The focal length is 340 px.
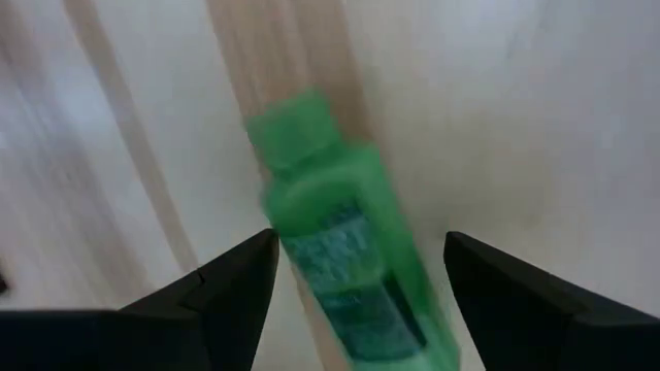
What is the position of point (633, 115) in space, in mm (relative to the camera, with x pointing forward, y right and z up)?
(95, 87, 20)

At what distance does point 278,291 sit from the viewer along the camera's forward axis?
129mm

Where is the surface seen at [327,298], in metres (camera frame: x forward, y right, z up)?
(0.100, -0.001, -0.033)

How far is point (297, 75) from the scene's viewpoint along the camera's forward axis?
0.102m

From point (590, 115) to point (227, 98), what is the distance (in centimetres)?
10.9

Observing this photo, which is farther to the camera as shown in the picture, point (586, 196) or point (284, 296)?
point (284, 296)

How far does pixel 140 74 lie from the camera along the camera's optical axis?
108mm

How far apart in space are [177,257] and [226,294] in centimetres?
7.4

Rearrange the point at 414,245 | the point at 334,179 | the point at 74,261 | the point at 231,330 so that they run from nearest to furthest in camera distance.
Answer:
the point at 231,330 → the point at 334,179 → the point at 414,245 → the point at 74,261

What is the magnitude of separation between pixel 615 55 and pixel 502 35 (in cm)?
3.0

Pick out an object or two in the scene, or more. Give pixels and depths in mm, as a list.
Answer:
- small green bottle [345, 258]: 95 mm

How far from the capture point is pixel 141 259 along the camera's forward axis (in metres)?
0.131

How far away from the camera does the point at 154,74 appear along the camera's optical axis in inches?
4.22

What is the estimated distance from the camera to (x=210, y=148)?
0.113 meters

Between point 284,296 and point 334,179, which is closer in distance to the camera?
point 334,179

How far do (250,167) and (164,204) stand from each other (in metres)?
0.037

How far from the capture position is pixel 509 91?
0.097m

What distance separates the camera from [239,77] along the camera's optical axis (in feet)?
0.343
